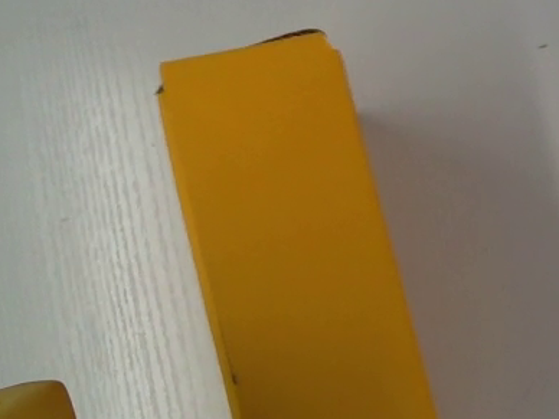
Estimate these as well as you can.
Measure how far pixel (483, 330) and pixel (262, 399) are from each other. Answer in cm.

12.7cm

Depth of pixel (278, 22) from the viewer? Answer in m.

0.231m

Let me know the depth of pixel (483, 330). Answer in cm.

21.1cm

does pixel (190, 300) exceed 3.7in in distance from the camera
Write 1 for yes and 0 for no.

1

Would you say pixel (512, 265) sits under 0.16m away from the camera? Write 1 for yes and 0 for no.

0

